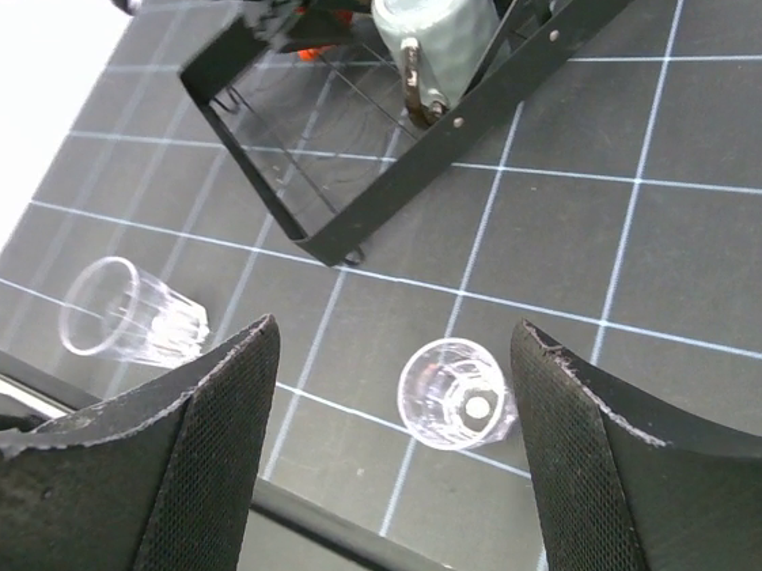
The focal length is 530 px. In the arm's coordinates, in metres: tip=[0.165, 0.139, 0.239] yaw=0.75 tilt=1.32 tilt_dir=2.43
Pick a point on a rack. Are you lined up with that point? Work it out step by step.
Rack: at (323, 135)
Where the gripper would land if lowered straight down: (541, 428)
Error right in the picture ≈ -0.181 m
Error up in the picture ≈ 0.287 m
Picture right, in the arm's axes = (cos(yaw), sin(yaw)) = (cos(0.75), sin(0.75)) = (0.732, 0.682)
Picture up, in the arm's axes = (-sin(yaw), cos(yaw)) = (-0.682, 0.732)
Move = error right * picture right + error up * picture up = -0.181 * (0.732, 0.682) + 0.287 * (-0.682, 0.732) = (-0.328, 0.087) m
Target = tip + move = (0.165, 0.139) + (-0.328, 0.087) = (-0.163, 0.226) m
Distance to move = sqrt((-0.328)^2 + 0.087^2) = 0.339 m
Lined up (within 0.02 m)? 0.339 >= 0.02, so no
